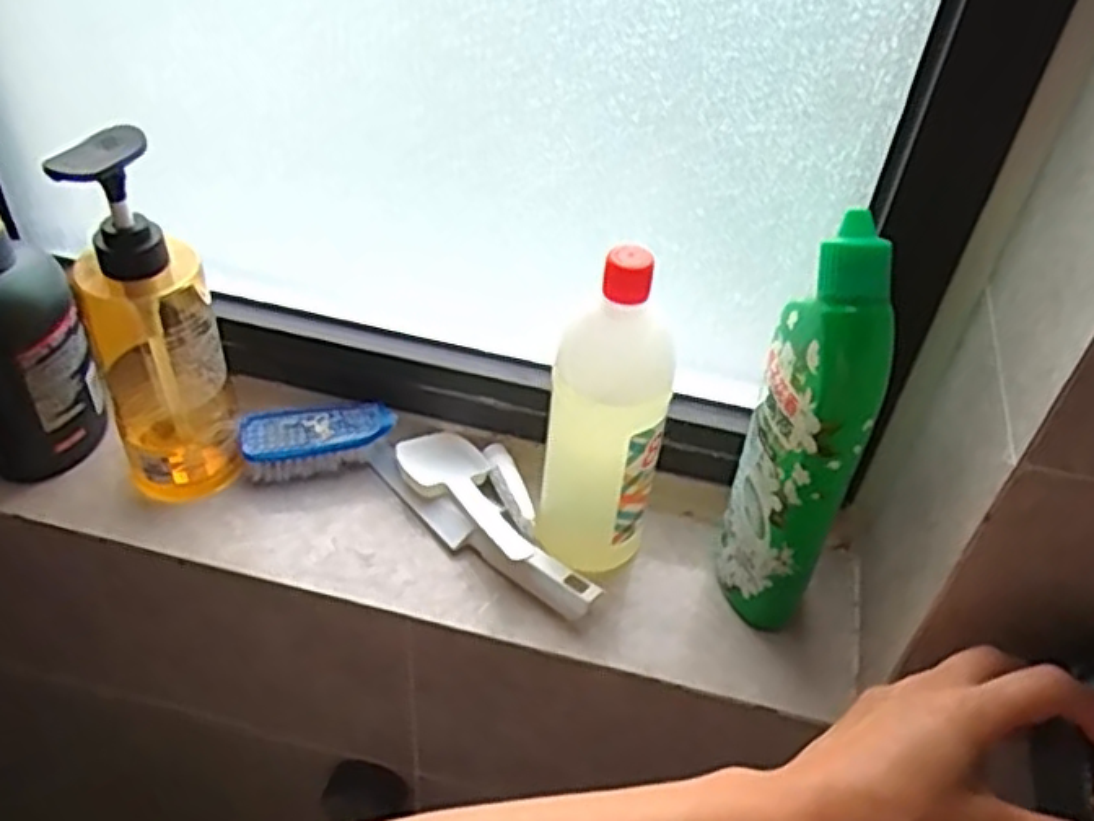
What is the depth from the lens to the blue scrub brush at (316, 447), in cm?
59.9
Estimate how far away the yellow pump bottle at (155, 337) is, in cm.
52.9
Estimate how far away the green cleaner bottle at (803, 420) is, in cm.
47.7
